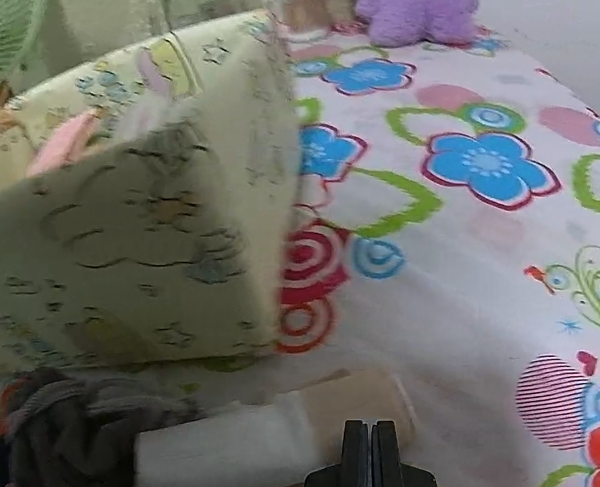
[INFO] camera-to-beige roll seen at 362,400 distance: 12.7 centimeters.
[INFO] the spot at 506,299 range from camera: 15.9 centimeters.
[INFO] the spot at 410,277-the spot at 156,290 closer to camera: The spot at 156,290.
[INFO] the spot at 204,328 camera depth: 14.4 centimeters.
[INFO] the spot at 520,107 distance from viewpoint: 28.5 centimeters.
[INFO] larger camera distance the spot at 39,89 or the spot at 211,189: The spot at 39,89.
